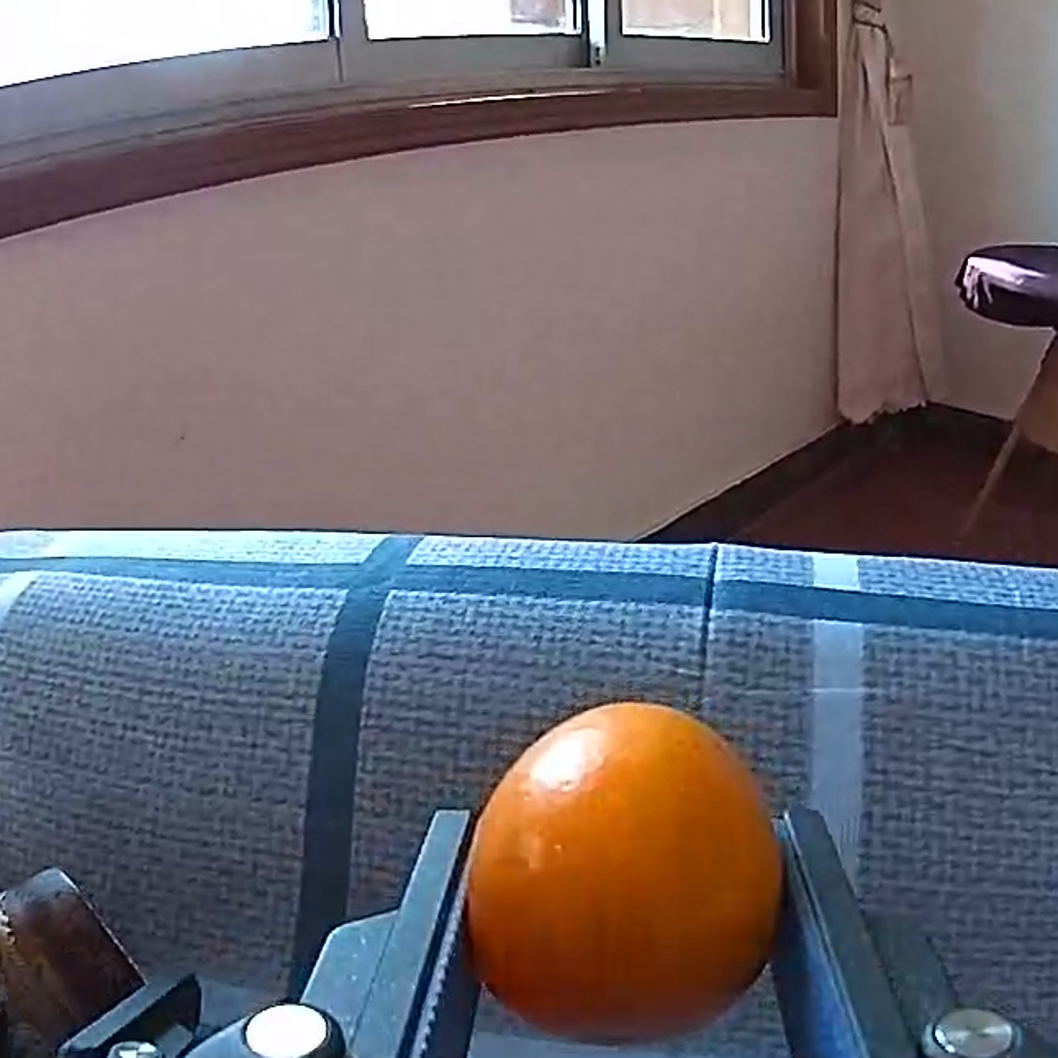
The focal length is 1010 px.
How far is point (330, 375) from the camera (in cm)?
121.0
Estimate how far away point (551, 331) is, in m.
1.515
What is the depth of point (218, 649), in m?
0.218
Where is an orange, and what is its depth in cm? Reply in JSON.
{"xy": [621, 868], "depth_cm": 9.5}
